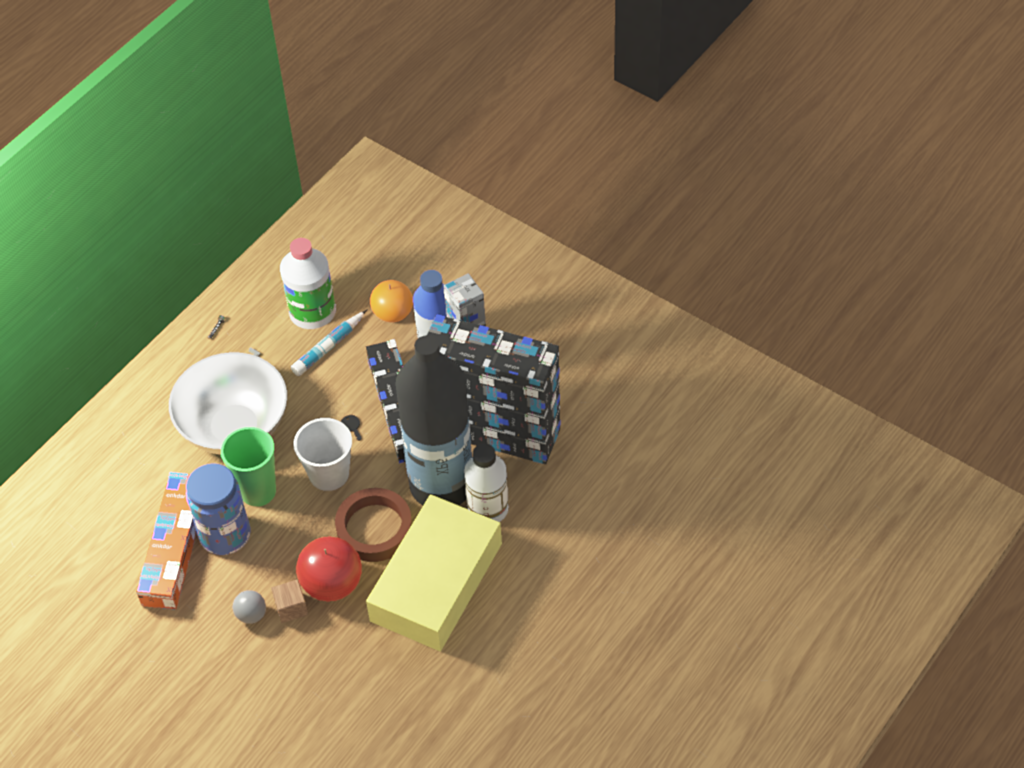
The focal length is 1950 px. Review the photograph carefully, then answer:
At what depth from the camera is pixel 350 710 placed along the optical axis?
244.1 centimetres

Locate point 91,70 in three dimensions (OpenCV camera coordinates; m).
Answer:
(-0.856, -0.638, 3.968)

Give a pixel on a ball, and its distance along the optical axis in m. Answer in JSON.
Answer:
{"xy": [249, 607], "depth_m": 2.486}

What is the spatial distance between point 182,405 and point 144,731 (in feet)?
1.555

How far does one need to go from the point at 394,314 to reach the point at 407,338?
0.042m

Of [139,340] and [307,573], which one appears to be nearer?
[307,573]

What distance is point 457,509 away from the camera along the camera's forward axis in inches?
100.21

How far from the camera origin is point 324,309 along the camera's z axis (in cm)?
277.1

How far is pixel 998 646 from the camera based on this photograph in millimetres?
3144

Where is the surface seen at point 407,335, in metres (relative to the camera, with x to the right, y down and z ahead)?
(-0.149, -0.069, 2.782)

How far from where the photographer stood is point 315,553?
2.488 meters

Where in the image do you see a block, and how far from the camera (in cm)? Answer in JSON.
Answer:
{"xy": [289, 601], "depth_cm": 249.4}

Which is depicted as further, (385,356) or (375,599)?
(385,356)

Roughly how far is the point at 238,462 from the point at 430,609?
350 mm

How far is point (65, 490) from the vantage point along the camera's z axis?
264.6 cm

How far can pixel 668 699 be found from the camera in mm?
2437

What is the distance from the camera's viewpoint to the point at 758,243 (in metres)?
3.649

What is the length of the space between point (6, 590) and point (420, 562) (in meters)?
0.551
